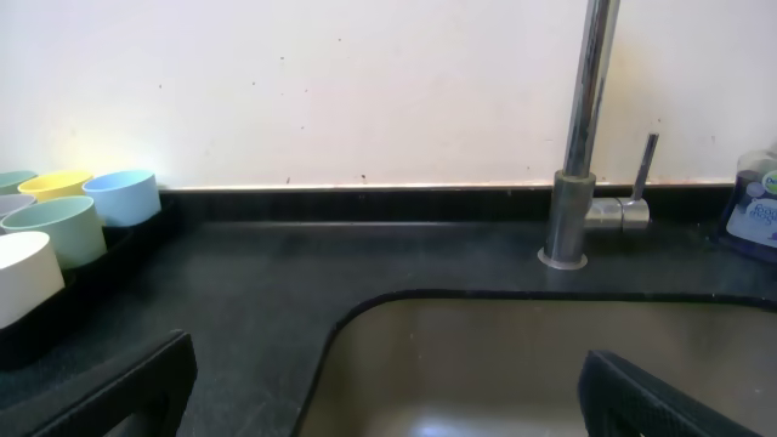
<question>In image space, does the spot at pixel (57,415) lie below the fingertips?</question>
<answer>yes</answer>
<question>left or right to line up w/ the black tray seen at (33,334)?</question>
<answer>left</answer>
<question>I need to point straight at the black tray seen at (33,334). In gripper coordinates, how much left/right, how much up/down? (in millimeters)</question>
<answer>294 mm left, 159 mm down</answer>
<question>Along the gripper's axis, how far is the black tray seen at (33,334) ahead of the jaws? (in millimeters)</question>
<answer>about 167 mm</answer>
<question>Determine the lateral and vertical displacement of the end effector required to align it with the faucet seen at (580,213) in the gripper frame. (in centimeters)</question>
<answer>18.1 cm right, 9.6 cm down</answer>
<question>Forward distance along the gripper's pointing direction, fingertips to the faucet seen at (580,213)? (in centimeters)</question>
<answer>about 27.3 cm</answer>
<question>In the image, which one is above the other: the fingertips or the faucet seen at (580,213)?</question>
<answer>the faucet seen at (580,213)</answer>
